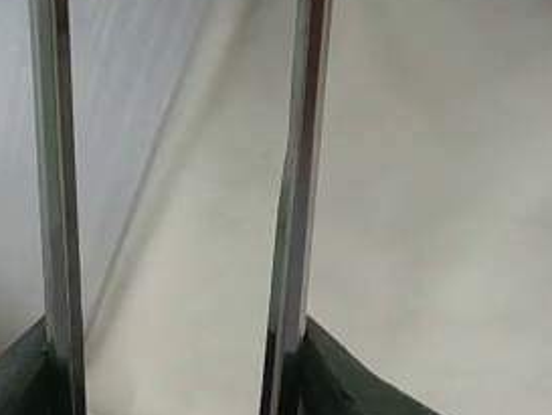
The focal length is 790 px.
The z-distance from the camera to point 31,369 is 104 mm.
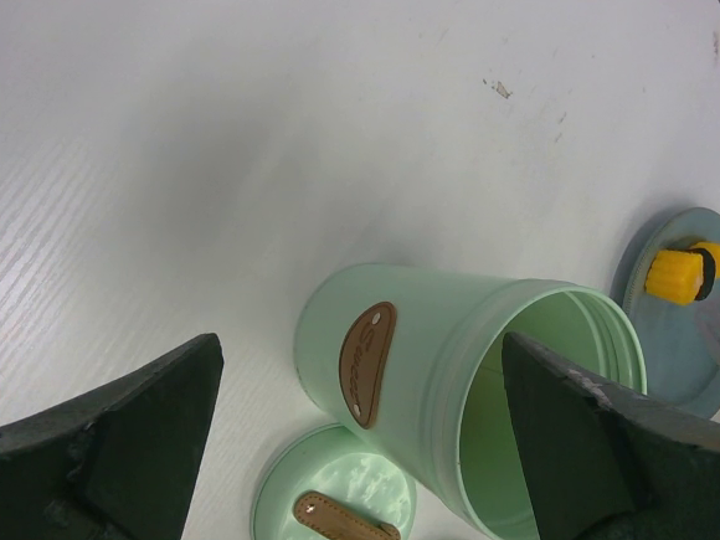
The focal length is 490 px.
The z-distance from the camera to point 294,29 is 277 mm.
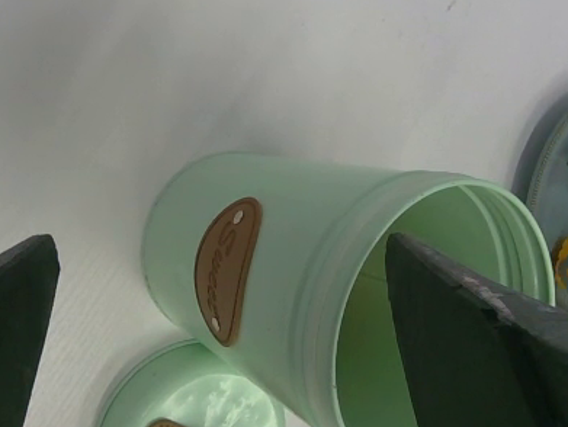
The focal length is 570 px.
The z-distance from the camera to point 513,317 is 94 mm.
